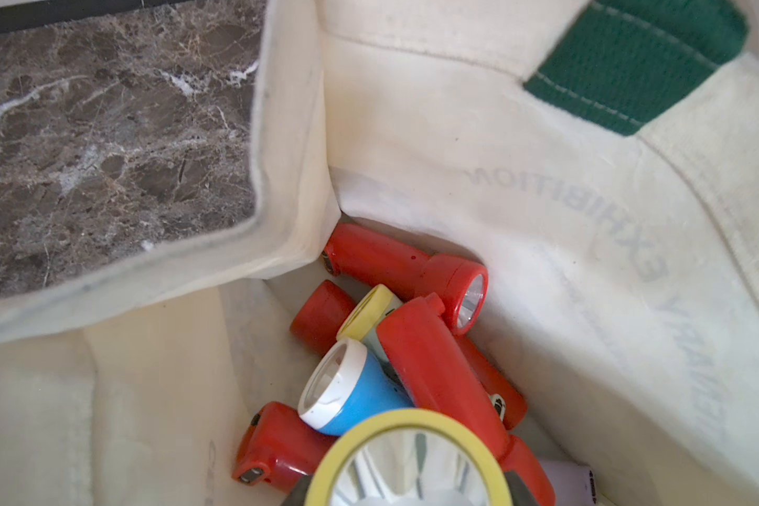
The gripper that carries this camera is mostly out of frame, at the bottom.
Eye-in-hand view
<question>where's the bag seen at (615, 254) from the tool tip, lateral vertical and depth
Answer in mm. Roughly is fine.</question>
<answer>To get to the bag seen at (615, 254): 83 mm to the right, 37 mm up and 72 mm forward.</answer>
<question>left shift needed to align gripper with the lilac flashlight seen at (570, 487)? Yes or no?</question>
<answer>No</answer>
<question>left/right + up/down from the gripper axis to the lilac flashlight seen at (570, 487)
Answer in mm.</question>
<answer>In the tool frame, pointing the fingers straight at the lilac flashlight seen at (570, 487) calls for a shift of 121 mm to the right and 152 mm down.</answer>
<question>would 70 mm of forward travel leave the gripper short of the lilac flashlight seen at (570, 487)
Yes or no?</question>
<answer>Yes</answer>
